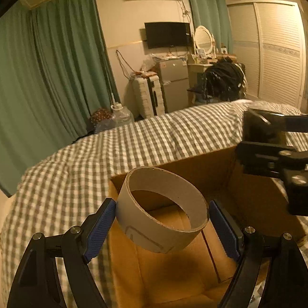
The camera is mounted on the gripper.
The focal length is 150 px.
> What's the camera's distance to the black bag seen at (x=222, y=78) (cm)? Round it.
About 109 cm.
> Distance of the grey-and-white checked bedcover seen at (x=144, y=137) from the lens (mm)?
About 404 mm.
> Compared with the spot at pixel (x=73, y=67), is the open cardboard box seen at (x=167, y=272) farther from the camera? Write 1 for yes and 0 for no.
0
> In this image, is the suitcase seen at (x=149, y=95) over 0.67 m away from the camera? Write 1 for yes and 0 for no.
1
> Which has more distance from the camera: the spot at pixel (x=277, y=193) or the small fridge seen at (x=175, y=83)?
The small fridge seen at (x=175, y=83).
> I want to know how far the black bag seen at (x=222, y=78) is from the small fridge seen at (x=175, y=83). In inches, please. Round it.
About 30 in.
